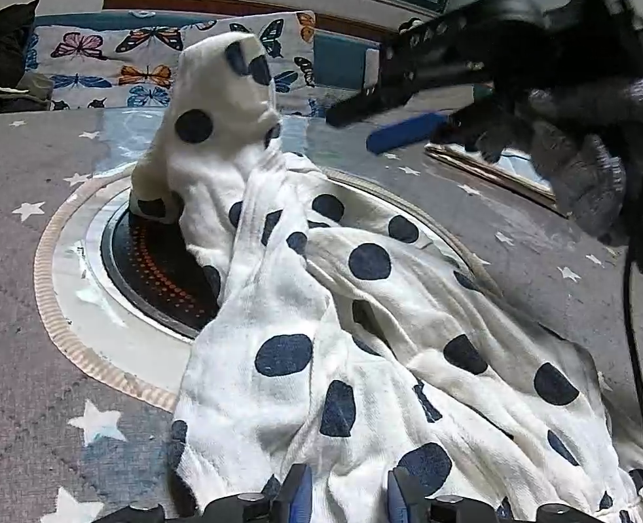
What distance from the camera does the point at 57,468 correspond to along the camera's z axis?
146 millimetres

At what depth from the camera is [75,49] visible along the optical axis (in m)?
1.589

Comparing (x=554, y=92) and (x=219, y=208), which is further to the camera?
(x=219, y=208)

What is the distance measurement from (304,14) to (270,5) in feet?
2.391

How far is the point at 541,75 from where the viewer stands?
0.222 meters

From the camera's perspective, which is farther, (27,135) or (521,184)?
(521,184)

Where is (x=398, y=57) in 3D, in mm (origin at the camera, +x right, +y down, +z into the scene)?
(38, -108, 242)

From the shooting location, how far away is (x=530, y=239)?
1.496ft

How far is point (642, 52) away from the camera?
0.595ft

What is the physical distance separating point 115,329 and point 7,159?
0.282m

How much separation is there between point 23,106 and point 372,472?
1.589m

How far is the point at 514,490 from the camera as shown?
14.9 centimetres

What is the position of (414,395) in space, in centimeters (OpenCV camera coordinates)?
(3.3, 4.7, 17.0)

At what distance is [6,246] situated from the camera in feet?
0.867

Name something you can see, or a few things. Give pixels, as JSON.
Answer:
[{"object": "pale ring", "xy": [71, 290]}, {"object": "garment", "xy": [222, 77]}]

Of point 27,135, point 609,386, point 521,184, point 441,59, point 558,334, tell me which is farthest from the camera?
point 521,184

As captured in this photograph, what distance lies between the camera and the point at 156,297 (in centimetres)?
24.8

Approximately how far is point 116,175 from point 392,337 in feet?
0.919
